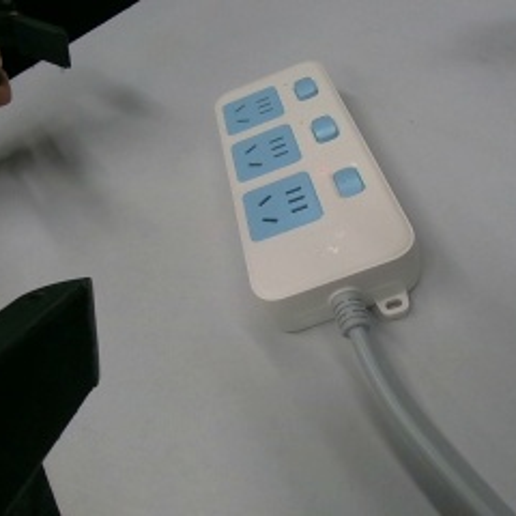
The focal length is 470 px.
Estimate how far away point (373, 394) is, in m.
0.182
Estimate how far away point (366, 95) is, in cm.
29.7
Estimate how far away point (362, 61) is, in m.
0.320
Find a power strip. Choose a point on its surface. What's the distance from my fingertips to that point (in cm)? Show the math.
Where the fingertips would meet: pixel (309, 285), depth ~ 11.2 cm
Power strip: pixel (327, 235), depth ~ 19.8 cm
Forward = object depth - fingertip depth = 19.8 - 11.2 = 8.6 cm
Right of the fingertips ~ 1.5 cm
Down from the fingertips ~ -1.6 cm
Straight-line distance = sqrt(forward**2 + right**2 + down**2) = sqrt(8.6**2 + 1.5**2 + (-1.6)**2) = 8.9 cm
